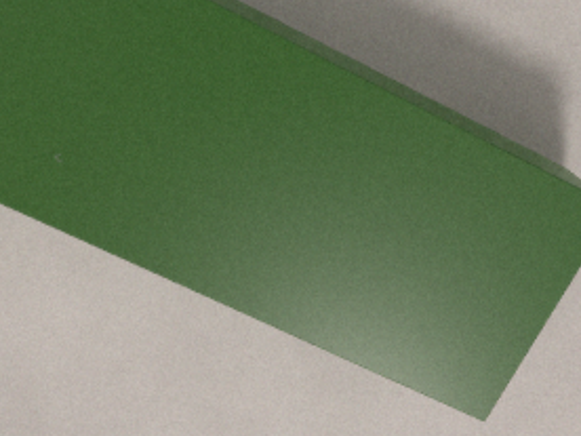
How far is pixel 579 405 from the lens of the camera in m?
0.24

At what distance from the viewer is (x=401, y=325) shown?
0.20 m

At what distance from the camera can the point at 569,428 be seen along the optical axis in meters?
0.24

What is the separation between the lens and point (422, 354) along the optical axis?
0.20 metres

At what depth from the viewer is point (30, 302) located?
0.23 m

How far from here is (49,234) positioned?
0.723 feet

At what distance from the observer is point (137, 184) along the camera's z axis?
0.606 ft
